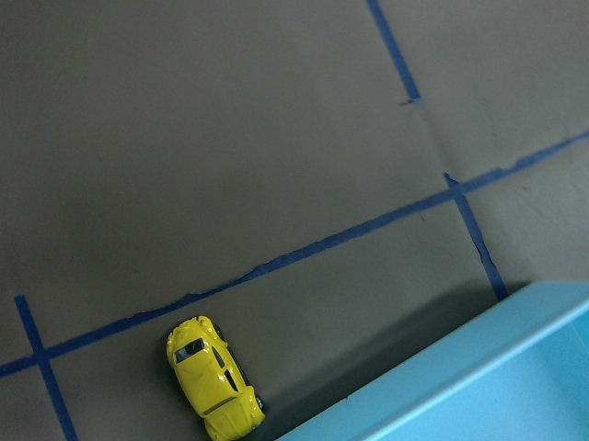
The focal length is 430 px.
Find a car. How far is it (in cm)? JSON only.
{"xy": [217, 390], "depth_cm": 33.2}
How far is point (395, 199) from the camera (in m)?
0.381
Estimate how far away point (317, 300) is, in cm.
37.6
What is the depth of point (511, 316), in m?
0.325
